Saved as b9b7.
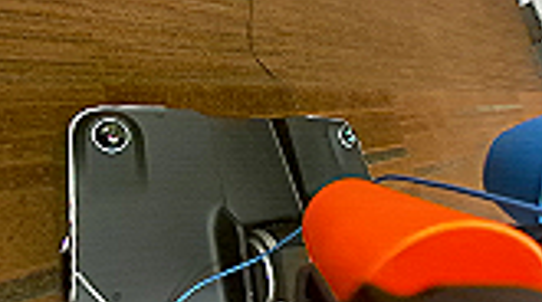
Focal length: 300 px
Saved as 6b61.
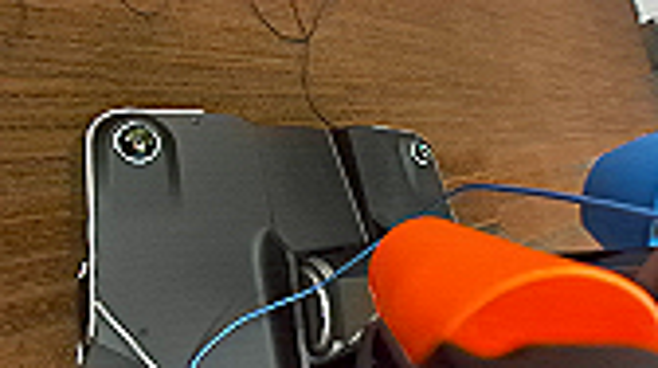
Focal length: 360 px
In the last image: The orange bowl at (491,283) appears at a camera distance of 12.5 centimetres.
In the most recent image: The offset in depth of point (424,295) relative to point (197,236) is -32.2 centimetres.
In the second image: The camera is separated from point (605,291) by 12.8 centimetres.
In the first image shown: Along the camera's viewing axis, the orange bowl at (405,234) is 13.0 centimetres out.
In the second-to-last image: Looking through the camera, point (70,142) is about 43.2 centimetres away.
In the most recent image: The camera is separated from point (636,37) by 201.7 centimetres.
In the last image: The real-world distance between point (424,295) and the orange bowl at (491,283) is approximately 2.7 centimetres.
